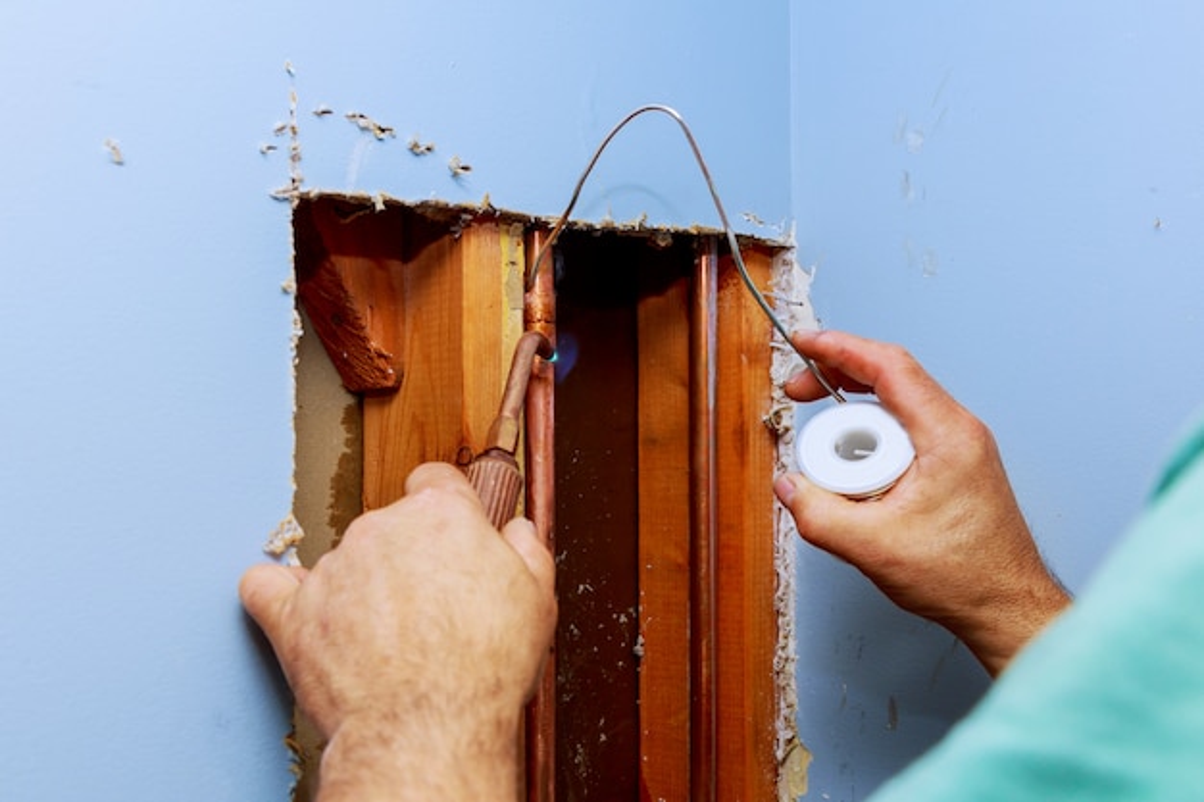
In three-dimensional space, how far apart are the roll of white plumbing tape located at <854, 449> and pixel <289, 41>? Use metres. 0.340 metres
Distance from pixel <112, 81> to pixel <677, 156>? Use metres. 0.319 metres
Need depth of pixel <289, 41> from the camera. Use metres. 0.585 metres
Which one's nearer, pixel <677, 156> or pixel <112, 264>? pixel <112, 264>
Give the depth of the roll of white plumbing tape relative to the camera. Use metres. 0.668 metres
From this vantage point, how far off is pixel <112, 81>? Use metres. 0.541 metres
